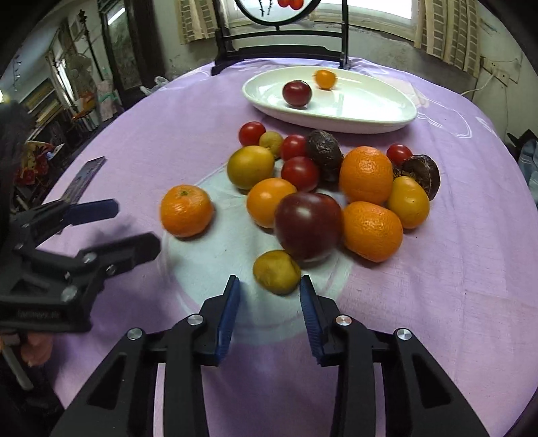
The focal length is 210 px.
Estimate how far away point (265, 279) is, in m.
0.117
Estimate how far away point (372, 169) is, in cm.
12.4
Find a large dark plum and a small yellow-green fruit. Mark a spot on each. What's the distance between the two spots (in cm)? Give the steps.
Large dark plum: at (308, 226), depth: about 10.5 cm
Small yellow-green fruit: at (276, 271), depth: about 11.4 cm
Offset in the image plane: about 3.0 cm
Depth offset = 11.4 - 10.5 = 0.9 cm
Straight-line distance = sqrt(offset in the image plane^2 + depth offset^2) = sqrt(3.0^2 + 0.9^2) = 3.1 cm
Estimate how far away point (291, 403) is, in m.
0.088
